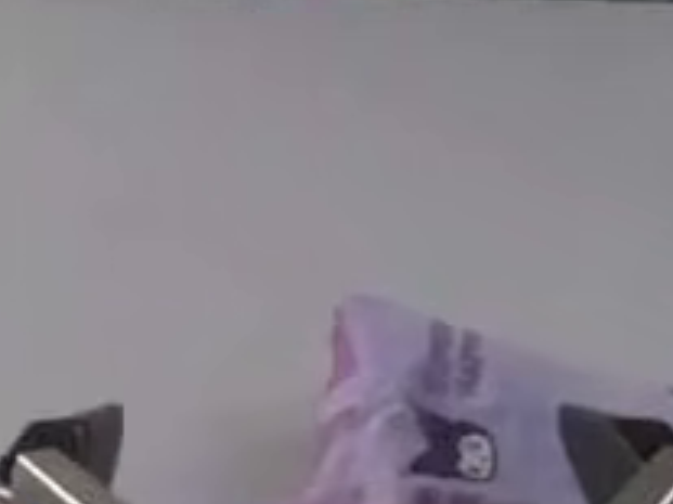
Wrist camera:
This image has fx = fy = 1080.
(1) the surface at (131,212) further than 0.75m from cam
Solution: no
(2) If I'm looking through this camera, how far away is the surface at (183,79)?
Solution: Depth: 44.9cm.
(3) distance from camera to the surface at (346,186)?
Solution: The camera is 39.5cm from the surface at (346,186).
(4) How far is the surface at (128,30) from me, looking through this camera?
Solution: It's 48.1cm away.
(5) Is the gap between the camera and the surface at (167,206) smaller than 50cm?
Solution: yes
